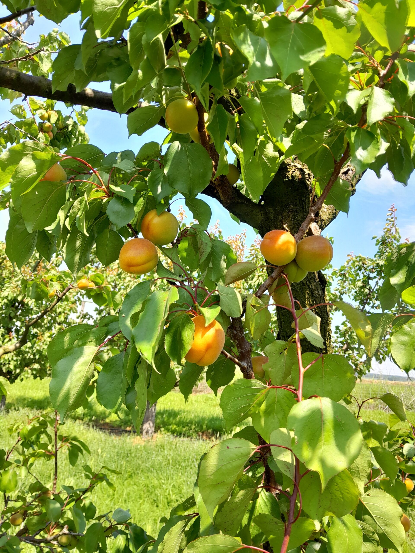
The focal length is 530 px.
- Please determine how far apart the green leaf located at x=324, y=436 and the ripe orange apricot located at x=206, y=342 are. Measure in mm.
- 169 mm
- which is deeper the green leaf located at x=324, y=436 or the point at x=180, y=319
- the point at x=180, y=319
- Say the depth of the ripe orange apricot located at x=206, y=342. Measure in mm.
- 582 mm
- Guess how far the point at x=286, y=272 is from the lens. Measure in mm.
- 719 mm
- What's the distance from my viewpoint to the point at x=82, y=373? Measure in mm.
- 594 mm
